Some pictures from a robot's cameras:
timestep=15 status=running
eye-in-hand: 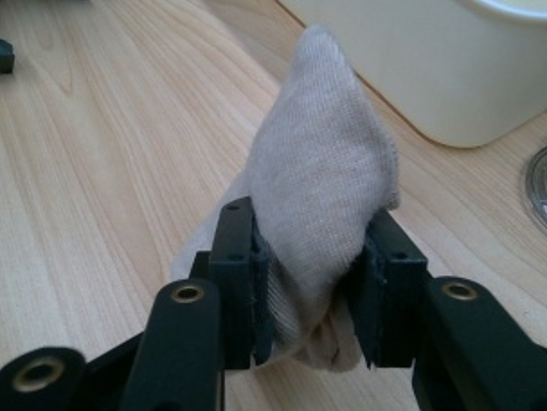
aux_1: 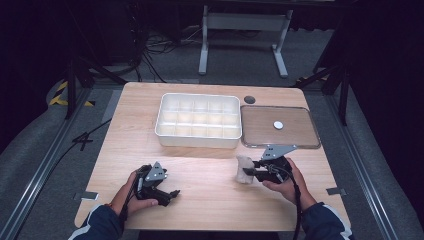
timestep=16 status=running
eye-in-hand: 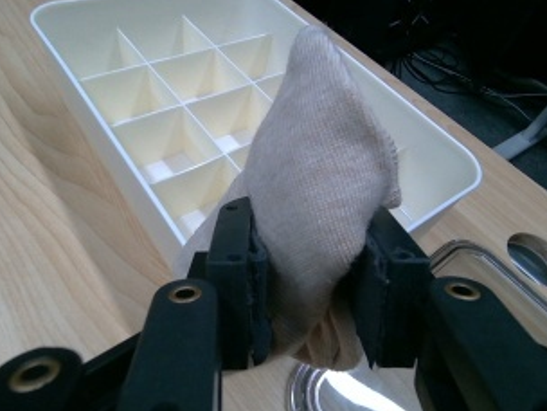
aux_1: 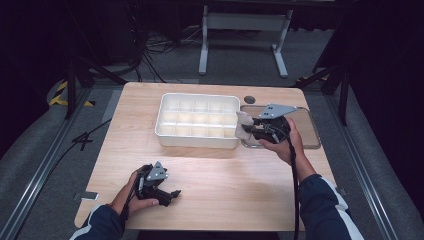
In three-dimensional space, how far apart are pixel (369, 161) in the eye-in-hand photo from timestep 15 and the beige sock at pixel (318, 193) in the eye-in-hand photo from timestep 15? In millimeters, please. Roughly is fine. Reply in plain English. It's about 13 millimetres.
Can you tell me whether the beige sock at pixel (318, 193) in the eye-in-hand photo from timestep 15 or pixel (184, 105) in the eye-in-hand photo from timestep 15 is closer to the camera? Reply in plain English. The beige sock at pixel (318, 193) in the eye-in-hand photo from timestep 15.
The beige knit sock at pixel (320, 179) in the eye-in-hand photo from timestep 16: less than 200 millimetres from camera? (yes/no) Yes.
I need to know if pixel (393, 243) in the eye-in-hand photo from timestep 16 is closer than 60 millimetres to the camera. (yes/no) No.
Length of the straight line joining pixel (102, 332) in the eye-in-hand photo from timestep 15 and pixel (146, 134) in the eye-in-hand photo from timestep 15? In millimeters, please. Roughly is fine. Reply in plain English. approx 103 millimetres
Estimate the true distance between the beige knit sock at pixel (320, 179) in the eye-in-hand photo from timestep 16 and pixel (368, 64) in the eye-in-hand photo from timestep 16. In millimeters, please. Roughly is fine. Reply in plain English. That's roughly 414 millimetres.
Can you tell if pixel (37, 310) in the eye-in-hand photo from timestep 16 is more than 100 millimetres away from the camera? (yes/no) Yes.
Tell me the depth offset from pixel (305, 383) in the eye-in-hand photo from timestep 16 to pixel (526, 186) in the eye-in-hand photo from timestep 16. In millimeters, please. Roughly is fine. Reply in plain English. by 146 millimetres
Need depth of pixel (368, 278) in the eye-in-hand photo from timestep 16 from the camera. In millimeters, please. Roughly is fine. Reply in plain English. Around 78 millimetres.
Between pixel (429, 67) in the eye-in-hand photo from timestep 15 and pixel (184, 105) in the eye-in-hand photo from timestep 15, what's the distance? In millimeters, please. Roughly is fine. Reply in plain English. roughly 126 millimetres
